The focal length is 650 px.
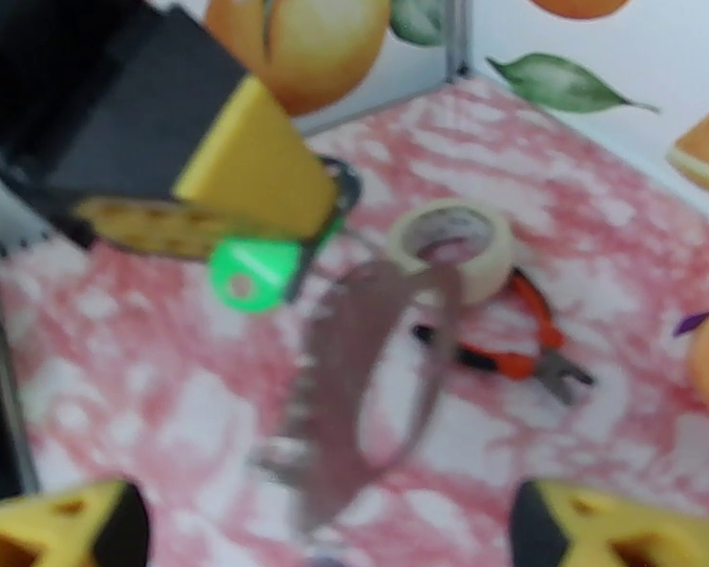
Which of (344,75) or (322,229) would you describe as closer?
(322,229)

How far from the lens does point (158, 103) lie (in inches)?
5.65

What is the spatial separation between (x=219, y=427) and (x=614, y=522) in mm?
446

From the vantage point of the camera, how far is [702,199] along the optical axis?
0.650 metres

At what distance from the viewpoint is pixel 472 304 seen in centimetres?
56.5

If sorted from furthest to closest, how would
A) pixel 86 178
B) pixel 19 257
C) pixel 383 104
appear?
pixel 383 104
pixel 19 257
pixel 86 178

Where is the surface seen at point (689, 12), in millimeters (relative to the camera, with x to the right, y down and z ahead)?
(359, -273, 556)

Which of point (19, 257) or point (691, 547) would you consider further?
point (19, 257)

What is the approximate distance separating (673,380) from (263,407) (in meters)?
0.342

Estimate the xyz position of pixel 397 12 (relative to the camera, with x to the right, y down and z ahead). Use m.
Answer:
(0.063, -0.381, 0.847)

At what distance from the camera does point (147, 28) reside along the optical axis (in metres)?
0.150

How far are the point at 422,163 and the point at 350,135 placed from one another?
111 mm

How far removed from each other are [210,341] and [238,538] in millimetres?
197

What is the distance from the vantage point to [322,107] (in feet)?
2.883

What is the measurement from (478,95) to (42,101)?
0.763 metres

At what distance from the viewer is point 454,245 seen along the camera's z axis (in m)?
0.619

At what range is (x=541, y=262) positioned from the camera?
23.61 inches

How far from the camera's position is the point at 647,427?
0.457 m

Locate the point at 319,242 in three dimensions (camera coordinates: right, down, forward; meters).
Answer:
(-0.009, -0.010, 0.162)

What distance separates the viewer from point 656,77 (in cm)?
63.8

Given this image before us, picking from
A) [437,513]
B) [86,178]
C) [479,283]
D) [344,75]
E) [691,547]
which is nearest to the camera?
[691,547]

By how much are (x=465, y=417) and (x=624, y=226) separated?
289 mm

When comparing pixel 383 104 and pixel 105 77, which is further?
pixel 383 104
